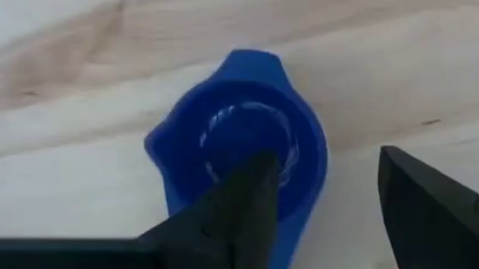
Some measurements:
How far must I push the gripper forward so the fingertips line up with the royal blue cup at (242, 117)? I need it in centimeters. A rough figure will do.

Approximately 2 cm

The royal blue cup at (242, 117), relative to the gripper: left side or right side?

Left

